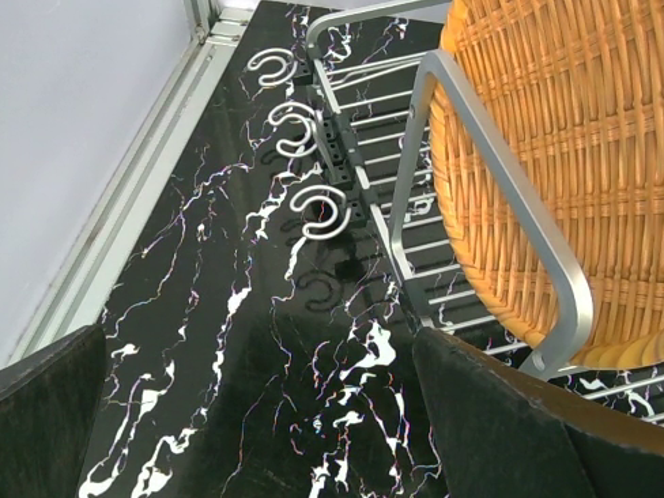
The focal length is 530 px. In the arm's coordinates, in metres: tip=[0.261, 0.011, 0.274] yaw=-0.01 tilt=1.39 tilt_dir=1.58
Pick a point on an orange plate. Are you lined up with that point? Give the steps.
Orange plate: at (583, 147)
Spot straight below the gripper: (297, 488)
Error right in the picture ≈ 0.114 m
Error up in the picture ≈ 0.079 m
Picture right, in the arm's axes = (cos(yaw), sin(yaw)) = (cos(-0.01), sin(-0.01)) = (1.000, -0.010)
Picture up, in the arm's axes = (-sin(yaw), cos(yaw)) = (0.010, 1.000)
Move = error right × picture right + error up × picture up = 0.114 × (1.000, -0.010) + 0.079 × (0.010, 1.000) = (0.115, 0.078) m
Target = tip + move = (0.261, 0.011) + (0.115, 0.078) = (0.376, 0.089) m
Distance to move = √(0.115² + 0.078²) = 0.139 m
Lined up (within 0.02 m)? 0.139 ≥ 0.02, so no
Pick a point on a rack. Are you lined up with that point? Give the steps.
Rack: at (527, 203)
Spot straight below the gripper: (297, 488)
Error right in the picture ≈ 0.092 m
Error up in the picture ≈ 0.060 m
Picture right, in the arm's axes = (cos(yaw), sin(yaw)) = (cos(-0.01), sin(-0.01)) = (1.000, -0.010)
Picture up, in the arm's axes = (-sin(yaw), cos(yaw)) = (0.010, 1.000)
Move = error right × picture right + error up × picture up = 0.092 × (1.000, -0.010) + 0.060 × (0.010, 1.000) = (0.093, 0.059) m
Target = tip + move = (0.261, 0.011) + (0.093, 0.059) = (0.354, 0.070) m
Distance to move = √(0.093² + 0.059²) = 0.110 m
Lined up (within 0.02 m)? 0.110 ≥ 0.02, so no
